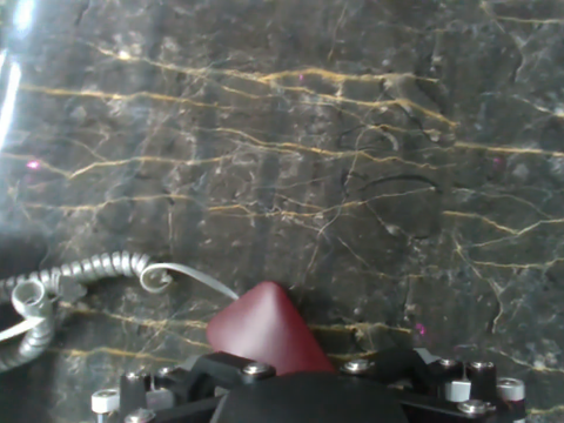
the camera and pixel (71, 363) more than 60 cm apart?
No
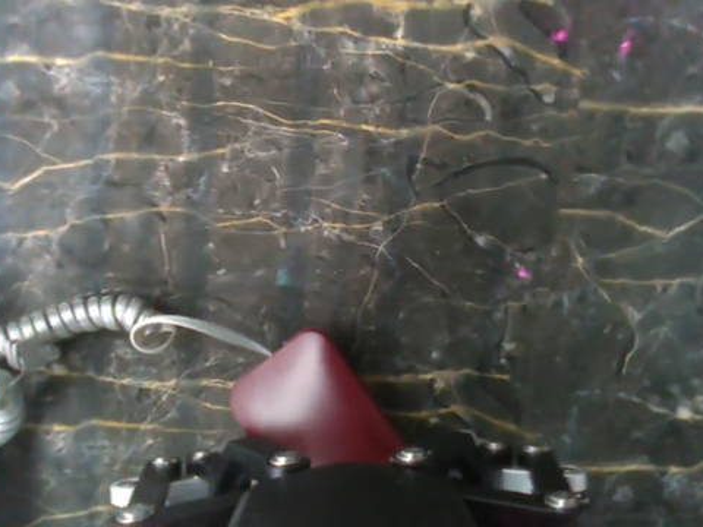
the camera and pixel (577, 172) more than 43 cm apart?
No
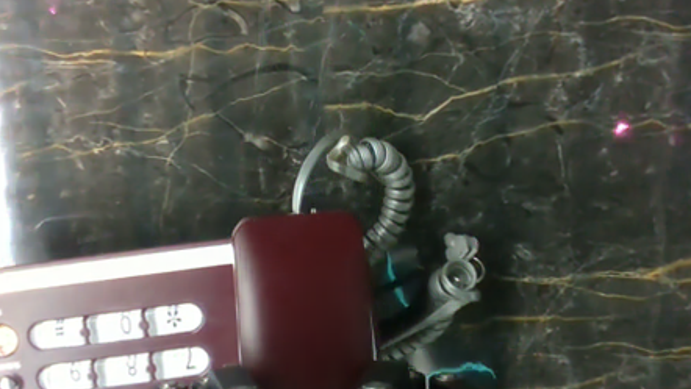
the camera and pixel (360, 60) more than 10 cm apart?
Yes
